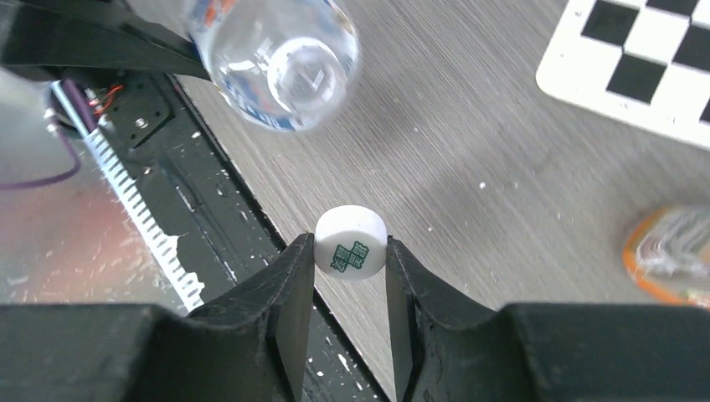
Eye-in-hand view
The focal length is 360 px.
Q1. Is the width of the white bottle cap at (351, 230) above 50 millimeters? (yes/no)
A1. No

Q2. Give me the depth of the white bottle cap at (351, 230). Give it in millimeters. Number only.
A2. 132

